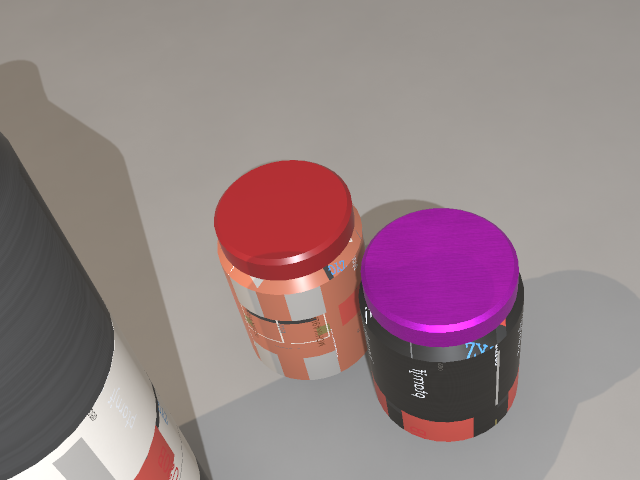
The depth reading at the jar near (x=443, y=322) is 333 mm.
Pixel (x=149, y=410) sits 309 mm from the camera.
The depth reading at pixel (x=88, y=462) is 274 mm.
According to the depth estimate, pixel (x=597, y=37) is 581 mm from the camera.
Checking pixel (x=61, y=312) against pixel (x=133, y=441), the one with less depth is pixel (x=61, y=312).
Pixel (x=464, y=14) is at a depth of 619 mm.
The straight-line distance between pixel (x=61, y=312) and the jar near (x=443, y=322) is 154 mm.
